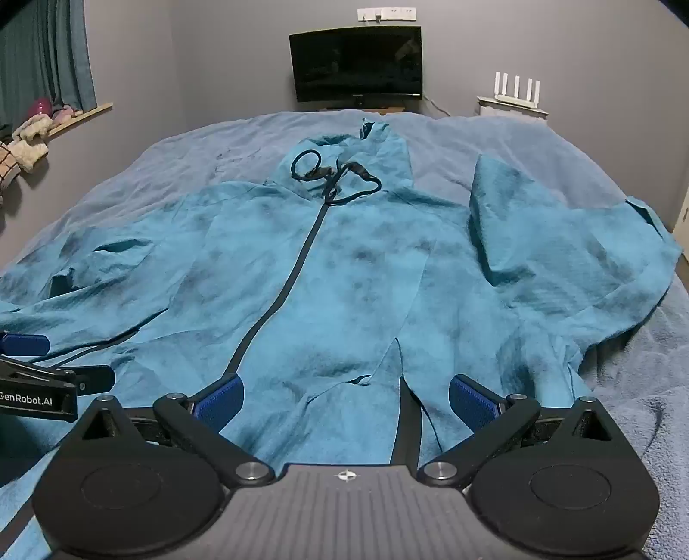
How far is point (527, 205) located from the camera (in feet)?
1.451

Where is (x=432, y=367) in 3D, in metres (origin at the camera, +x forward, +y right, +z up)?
(0.309, 0.081, -0.064)

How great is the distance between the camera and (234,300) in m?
0.394

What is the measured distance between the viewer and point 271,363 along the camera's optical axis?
31.7cm

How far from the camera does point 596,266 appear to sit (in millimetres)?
362

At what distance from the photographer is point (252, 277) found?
16.65 inches

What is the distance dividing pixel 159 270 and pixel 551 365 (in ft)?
1.777

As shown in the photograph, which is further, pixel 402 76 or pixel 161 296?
pixel 402 76

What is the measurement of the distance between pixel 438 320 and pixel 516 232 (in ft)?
0.661

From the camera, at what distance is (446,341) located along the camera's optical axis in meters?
0.333

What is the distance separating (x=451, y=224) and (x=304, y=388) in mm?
347

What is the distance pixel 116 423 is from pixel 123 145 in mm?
2451

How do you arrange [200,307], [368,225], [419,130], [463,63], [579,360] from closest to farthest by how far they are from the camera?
1. [579,360]
2. [200,307]
3. [368,225]
4. [419,130]
5. [463,63]

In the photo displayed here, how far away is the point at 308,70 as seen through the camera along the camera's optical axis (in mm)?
1701

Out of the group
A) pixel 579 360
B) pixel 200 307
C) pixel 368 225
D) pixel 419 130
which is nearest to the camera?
pixel 579 360

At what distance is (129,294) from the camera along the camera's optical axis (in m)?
0.412

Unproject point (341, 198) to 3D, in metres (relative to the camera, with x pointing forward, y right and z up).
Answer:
(0.577, -0.019, 0.195)

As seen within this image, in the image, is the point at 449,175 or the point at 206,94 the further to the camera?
the point at 206,94

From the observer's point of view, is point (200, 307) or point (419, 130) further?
point (419, 130)

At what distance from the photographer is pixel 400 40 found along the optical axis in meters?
1.492

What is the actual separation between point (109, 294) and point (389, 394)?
45.5cm

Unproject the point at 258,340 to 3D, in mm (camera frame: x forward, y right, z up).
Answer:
(340, -102, -41)

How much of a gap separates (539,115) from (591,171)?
133.6 centimetres
